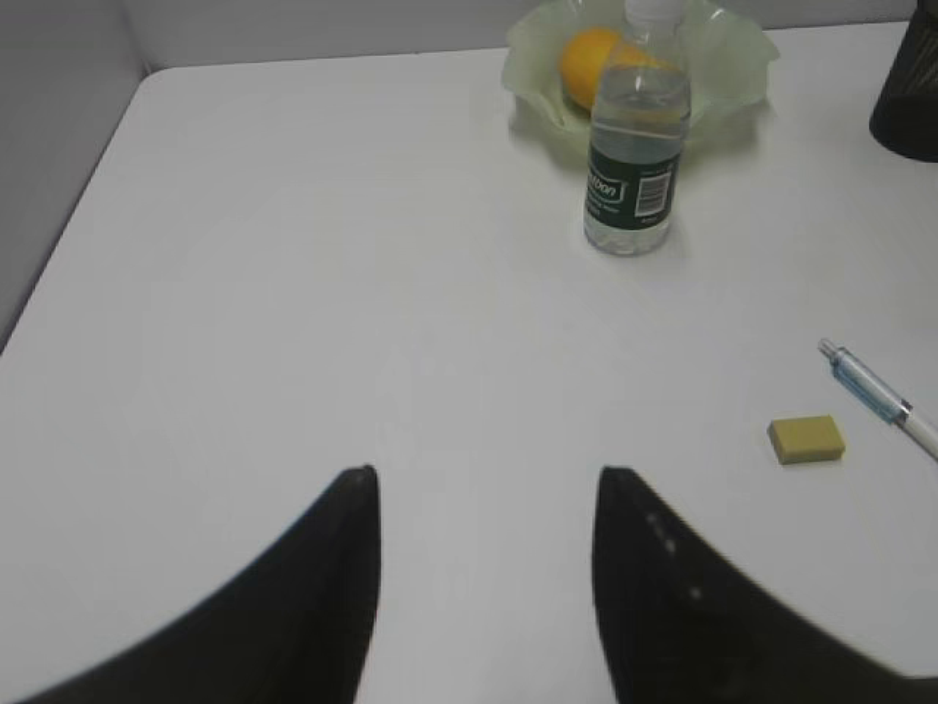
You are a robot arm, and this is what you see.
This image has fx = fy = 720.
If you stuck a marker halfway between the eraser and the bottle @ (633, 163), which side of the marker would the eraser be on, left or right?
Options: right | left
right
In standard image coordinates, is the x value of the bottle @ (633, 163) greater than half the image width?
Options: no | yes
yes
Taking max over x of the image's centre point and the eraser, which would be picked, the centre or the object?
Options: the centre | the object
the object
